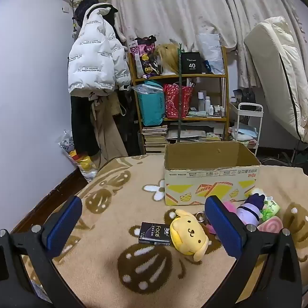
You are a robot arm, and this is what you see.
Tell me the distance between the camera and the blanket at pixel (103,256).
24.0 centimeters.
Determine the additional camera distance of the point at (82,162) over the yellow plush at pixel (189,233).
84.8 centimeters.
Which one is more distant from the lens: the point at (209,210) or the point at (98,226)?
The point at (98,226).
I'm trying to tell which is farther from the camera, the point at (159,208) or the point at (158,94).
The point at (158,94).
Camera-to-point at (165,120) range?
112.0 centimeters.
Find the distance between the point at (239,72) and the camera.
93.6 centimeters.
